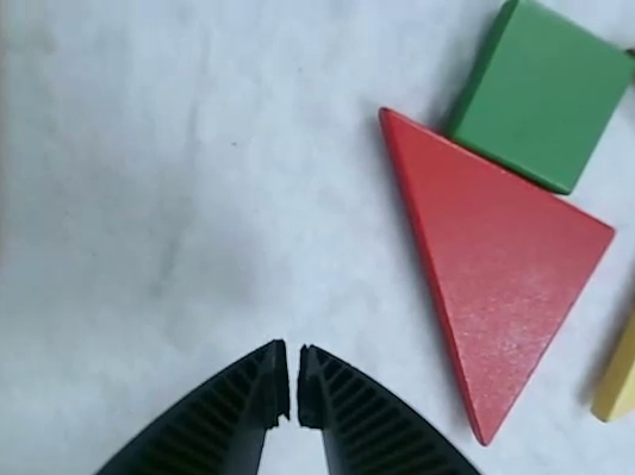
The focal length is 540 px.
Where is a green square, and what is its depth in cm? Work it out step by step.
Pixel: (547, 83)
Endpoints: (477, 62), (603, 129)
Size in pixels = √((603 − 477)² + (129 − 62)²) = 143 px
Physical size ≈ 3.5 cm
Depth = focal length × physical size ÷ size in pixels = 540 × 3.5 ÷ 143 = 13.2 cm
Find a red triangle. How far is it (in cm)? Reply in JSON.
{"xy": [510, 255], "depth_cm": 13.8}
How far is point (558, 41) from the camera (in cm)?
12.7
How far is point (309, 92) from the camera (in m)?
0.135
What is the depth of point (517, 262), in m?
0.139
